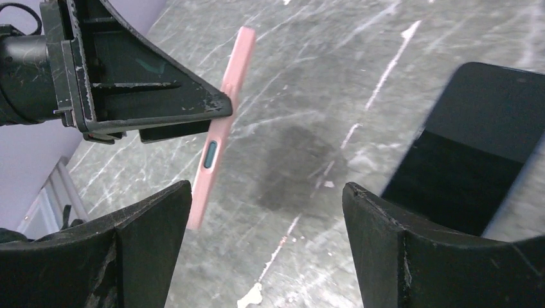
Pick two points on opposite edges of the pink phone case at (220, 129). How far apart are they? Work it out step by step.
True size: about 14.1 cm
Endpoints: (192, 229), (249, 28)
Size in the image = sqrt((249 - 192)^2 + (229 - 28)^2) = 209 px
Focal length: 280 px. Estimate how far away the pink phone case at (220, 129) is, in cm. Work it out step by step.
Distance from the camera = focal length * true size / size in the image = 280 * 14.1 / 209 = 18.9 cm
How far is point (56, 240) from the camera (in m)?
0.071
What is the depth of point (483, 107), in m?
0.203
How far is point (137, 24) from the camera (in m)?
0.562
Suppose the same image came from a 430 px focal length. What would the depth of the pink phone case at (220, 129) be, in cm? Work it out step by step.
Distance from the camera = focal length * true size / size in the image = 430 * 14.1 / 209 = 29.0 cm
